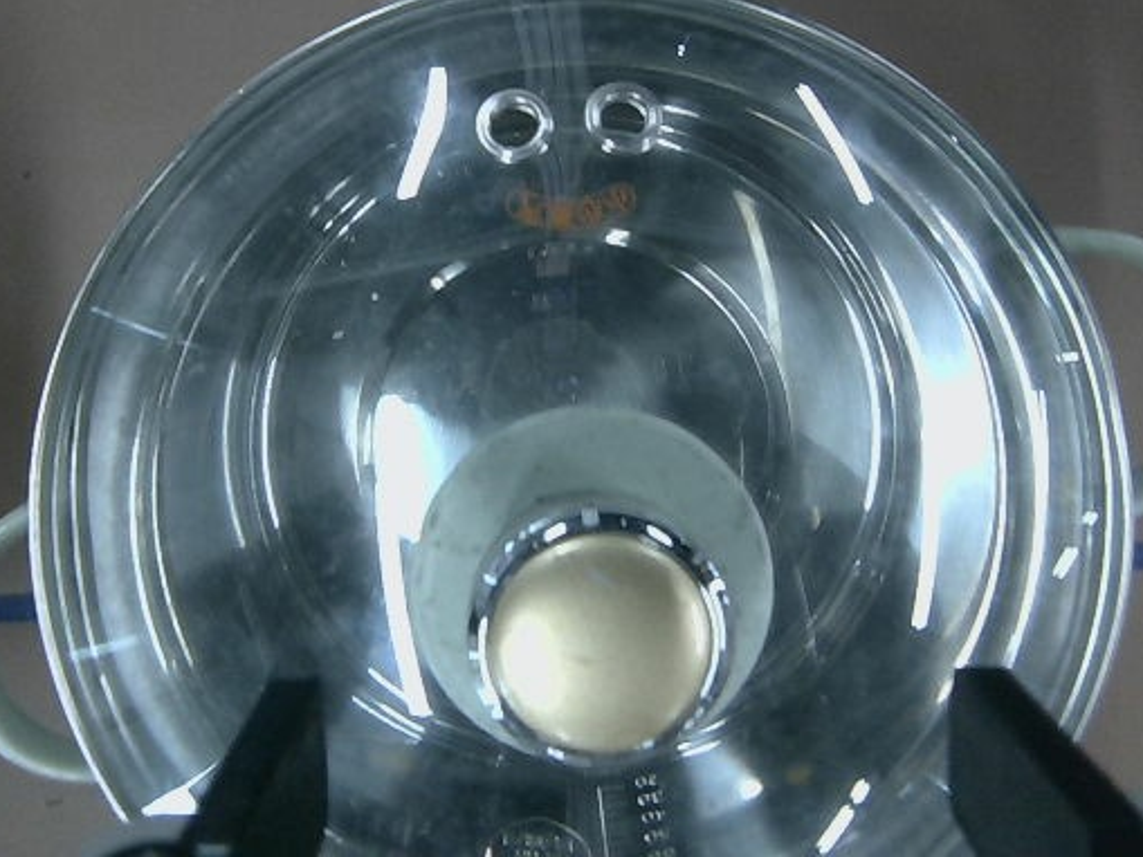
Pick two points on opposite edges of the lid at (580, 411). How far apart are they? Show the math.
Physical size ≈ 23.2 cm
Endpoints: (43, 411), (1117, 411)
Size in the image = 1117 - 43 = 1074 px
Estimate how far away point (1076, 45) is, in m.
0.354
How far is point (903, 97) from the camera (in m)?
0.219
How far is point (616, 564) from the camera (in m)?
0.168
